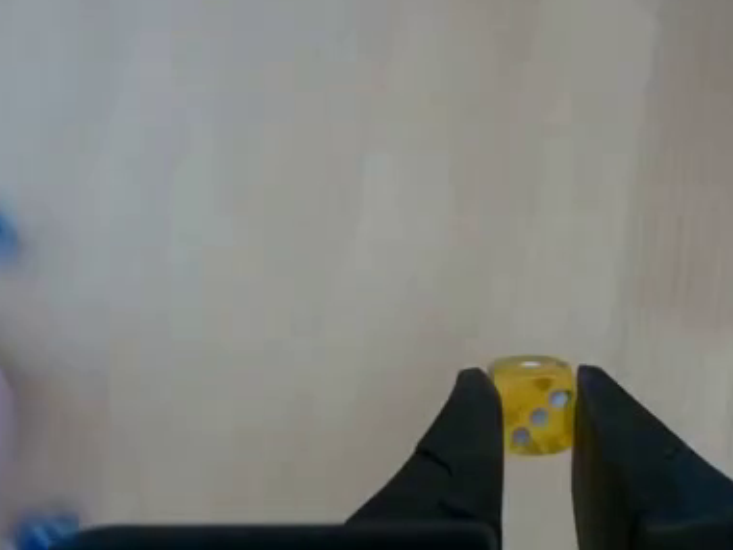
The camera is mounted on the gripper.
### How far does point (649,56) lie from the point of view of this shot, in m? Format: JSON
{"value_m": 0.240}

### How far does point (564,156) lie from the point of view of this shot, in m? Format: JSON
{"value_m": 0.231}

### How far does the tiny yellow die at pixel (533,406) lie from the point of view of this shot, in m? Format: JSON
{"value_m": 0.092}

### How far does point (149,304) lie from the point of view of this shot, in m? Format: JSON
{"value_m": 0.218}

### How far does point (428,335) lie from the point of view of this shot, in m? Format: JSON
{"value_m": 0.217}

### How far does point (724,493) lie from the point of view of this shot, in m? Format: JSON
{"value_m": 0.059}

